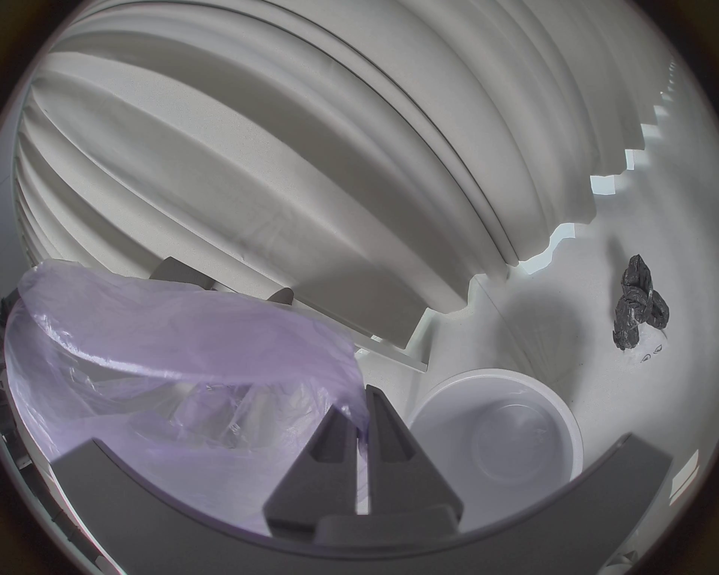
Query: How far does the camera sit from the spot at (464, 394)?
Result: 23.7cm or so.
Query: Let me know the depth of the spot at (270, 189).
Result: I'd estimate 35.4cm.
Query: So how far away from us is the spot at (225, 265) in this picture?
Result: Depth: 47.2cm.
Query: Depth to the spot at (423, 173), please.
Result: Around 27.8cm.
